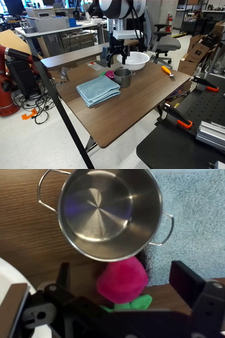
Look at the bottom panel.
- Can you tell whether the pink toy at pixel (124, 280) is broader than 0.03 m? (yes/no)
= yes
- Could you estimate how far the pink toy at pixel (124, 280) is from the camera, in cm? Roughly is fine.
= 21
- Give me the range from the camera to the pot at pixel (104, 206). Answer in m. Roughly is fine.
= 0.23
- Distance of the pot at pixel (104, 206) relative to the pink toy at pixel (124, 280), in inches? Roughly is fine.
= 4
